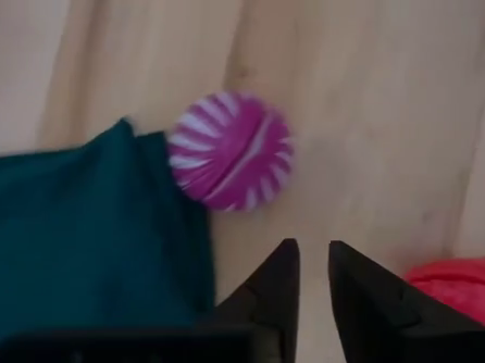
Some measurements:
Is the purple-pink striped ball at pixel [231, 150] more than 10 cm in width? No.
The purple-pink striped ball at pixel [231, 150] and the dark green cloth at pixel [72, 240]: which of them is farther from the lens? The dark green cloth.
